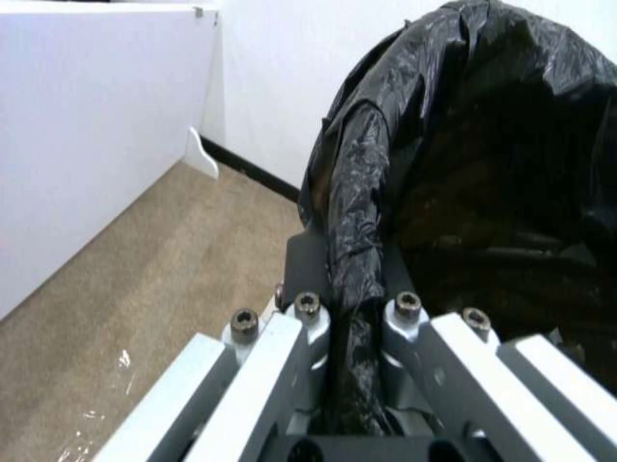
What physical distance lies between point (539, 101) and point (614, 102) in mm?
38

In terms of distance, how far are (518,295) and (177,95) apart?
3.206 ft

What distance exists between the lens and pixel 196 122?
1.167 metres

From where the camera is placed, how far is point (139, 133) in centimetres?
80.2

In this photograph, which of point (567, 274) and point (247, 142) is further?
point (247, 142)

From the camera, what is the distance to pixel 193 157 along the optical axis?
1136 mm

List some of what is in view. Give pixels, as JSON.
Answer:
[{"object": "black bag", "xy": [360, 193]}]

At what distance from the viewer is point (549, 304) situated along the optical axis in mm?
179

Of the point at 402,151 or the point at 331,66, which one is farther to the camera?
the point at 331,66

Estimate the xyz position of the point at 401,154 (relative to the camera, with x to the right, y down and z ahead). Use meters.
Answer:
(0.037, -0.022, 0.124)

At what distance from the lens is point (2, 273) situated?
0.527 meters

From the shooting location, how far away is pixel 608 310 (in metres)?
0.172

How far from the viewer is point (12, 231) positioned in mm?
518

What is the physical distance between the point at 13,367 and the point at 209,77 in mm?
866

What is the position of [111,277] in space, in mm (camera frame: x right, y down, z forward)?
(-456, 85, 718)

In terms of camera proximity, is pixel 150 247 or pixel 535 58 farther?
pixel 150 247

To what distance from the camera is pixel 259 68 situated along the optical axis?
3.679ft

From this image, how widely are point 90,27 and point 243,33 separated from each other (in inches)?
24.50
